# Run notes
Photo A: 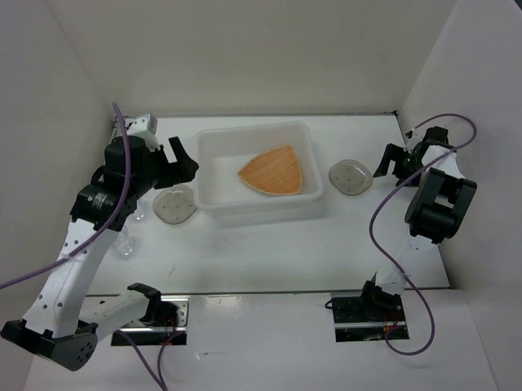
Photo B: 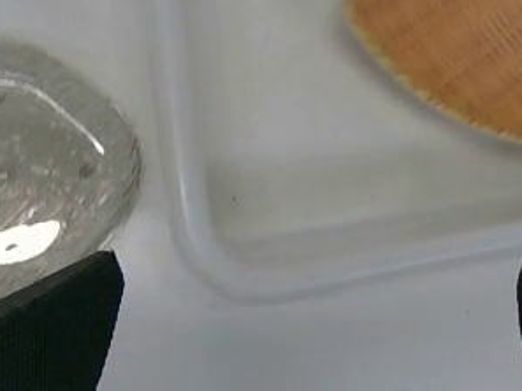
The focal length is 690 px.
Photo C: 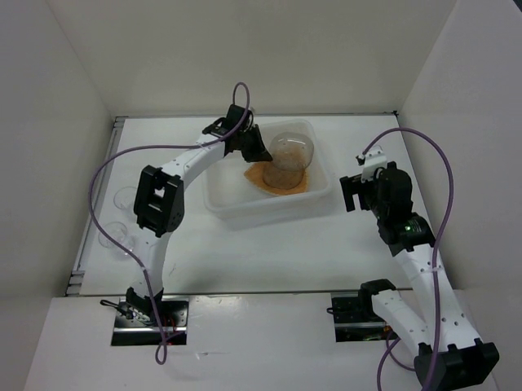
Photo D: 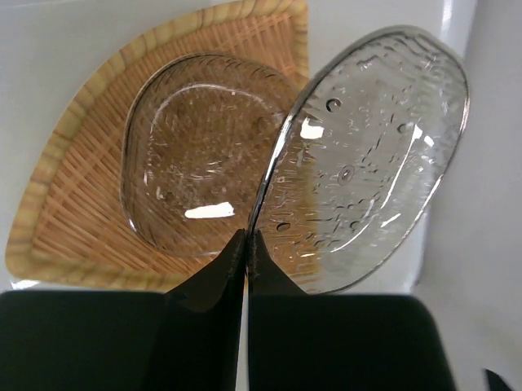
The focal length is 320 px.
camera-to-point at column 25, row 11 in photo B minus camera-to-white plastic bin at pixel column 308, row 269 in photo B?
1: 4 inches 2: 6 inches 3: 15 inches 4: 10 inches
1
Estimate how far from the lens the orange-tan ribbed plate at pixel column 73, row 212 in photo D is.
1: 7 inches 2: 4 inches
1
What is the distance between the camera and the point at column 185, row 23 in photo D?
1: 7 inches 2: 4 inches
1
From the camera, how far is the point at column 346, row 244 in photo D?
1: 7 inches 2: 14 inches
1
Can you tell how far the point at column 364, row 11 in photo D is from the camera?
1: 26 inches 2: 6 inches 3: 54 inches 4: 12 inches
4
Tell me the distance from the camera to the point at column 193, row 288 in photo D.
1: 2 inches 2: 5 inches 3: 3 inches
3
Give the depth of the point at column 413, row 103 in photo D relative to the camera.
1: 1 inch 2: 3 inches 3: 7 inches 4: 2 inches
3
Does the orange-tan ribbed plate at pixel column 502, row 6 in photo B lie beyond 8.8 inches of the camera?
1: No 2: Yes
2
